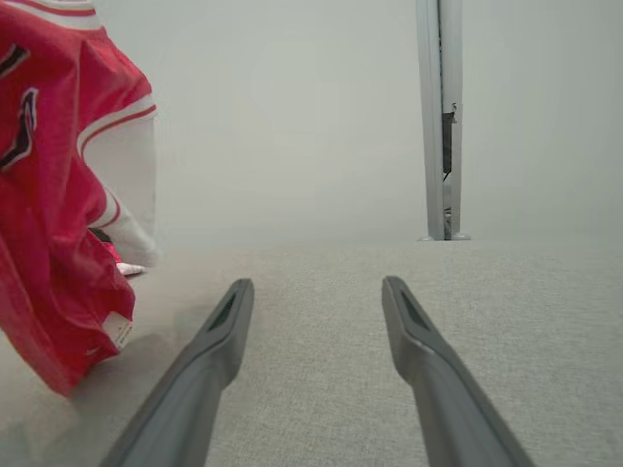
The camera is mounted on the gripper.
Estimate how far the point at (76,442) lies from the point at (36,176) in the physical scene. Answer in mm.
approximately 201 millimeters
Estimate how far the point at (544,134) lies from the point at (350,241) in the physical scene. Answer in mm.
approximately 427 millimeters
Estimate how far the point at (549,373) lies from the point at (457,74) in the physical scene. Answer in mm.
approximately 545 millimeters
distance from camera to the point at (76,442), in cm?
approximately 22.9 centimeters
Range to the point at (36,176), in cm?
approximately 17.5 centimeters
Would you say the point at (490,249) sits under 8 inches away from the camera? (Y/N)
N
